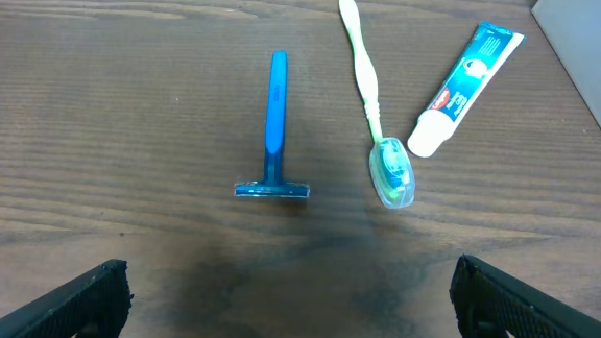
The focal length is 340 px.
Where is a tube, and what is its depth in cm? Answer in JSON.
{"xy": [495, 42], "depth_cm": 24.0}
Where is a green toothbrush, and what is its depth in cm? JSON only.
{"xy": [390, 167], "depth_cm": 18.4}
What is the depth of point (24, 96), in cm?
24.0
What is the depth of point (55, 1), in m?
0.293
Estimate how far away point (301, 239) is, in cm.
18.7
